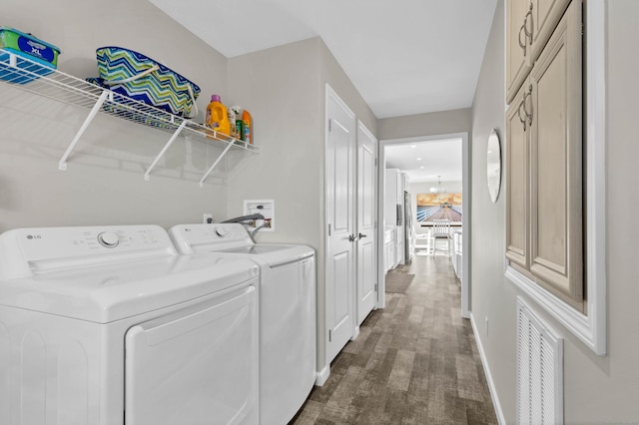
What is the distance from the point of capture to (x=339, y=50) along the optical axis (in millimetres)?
2340

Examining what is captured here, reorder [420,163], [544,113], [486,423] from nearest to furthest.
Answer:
1. [544,113]
2. [486,423]
3. [420,163]

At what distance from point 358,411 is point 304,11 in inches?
94.8

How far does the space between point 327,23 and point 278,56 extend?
43 centimetres

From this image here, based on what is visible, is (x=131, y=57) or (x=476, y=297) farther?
(x=476, y=297)

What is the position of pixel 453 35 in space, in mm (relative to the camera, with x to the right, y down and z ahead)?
(925, -1220, 2154)

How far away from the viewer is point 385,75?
276cm

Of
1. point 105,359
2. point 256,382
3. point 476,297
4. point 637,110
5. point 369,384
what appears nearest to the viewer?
point 637,110

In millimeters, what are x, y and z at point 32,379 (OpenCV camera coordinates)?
(-823, 480, 897)

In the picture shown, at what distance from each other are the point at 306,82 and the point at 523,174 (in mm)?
1483

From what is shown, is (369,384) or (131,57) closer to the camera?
(131,57)

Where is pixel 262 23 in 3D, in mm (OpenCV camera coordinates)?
(-364, -1200, 1984)

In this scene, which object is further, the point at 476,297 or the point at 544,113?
the point at 476,297

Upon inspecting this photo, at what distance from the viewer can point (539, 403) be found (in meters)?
1.00

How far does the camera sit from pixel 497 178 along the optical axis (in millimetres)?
1757

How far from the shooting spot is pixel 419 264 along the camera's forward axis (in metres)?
7.34

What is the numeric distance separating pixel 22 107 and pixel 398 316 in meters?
3.49

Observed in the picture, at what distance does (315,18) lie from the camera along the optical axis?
76.7 inches

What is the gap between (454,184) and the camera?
11602mm

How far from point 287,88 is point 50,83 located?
1.31 meters

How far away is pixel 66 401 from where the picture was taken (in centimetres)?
82

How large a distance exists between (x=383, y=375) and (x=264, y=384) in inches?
44.5

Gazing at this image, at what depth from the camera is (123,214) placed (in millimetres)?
1609
